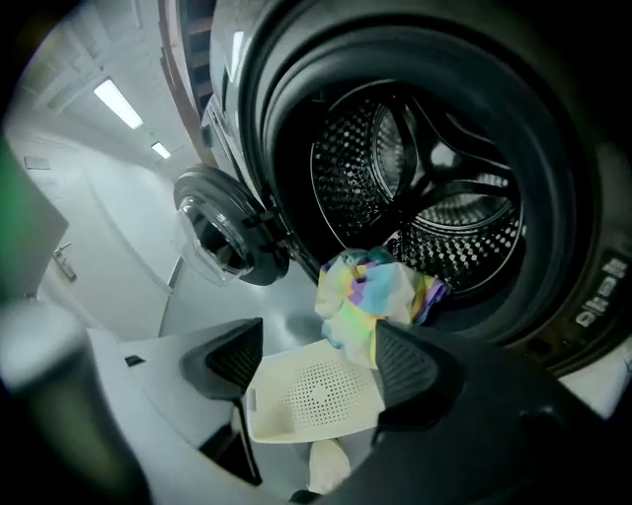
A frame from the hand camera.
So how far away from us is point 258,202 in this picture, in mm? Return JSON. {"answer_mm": 320}
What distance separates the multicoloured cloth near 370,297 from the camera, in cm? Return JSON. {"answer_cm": 20.7}
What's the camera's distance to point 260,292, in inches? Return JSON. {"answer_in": 35.1}
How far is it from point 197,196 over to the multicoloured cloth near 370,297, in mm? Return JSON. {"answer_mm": 451}
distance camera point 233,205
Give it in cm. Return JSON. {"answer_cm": 30.5}
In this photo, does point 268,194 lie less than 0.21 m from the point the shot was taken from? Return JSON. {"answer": false}
